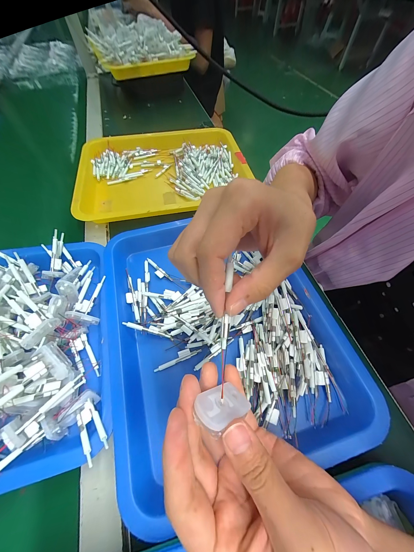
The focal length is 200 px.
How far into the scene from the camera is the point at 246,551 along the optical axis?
0.10 meters

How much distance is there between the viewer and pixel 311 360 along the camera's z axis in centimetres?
23.9

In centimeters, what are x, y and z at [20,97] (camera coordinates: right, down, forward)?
(-75.0, -71.9, 82.4)

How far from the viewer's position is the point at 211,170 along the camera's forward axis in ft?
1.42

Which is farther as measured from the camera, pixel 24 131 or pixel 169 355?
pixel 24 131

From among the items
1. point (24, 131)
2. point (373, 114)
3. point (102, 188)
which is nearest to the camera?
point (373, 114)

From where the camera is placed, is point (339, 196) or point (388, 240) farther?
point (339, 196)

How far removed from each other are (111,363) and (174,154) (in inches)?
17.62

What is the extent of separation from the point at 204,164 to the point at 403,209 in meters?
0.36

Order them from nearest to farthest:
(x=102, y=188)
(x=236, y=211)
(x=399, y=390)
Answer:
(x=236, y=211), (x=399, y=390), (x=102, y=188)

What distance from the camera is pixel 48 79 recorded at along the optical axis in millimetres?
786

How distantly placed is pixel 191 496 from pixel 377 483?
0.571ft

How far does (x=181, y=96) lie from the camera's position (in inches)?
27.64

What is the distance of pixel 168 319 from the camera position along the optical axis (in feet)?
0.87

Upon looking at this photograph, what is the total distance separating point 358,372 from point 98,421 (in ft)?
0.90

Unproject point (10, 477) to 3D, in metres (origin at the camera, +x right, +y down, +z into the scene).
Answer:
(-0.163, 0.166, 0.169)

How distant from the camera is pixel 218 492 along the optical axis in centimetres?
11.3

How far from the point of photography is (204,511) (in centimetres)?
9.8

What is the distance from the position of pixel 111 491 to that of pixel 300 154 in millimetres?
435

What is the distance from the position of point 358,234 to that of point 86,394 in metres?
0.34

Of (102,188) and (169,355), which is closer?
(169,355)

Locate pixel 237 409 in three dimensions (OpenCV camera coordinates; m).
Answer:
(0.017, 0.077, 0.118)

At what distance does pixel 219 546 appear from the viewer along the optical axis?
95 mm
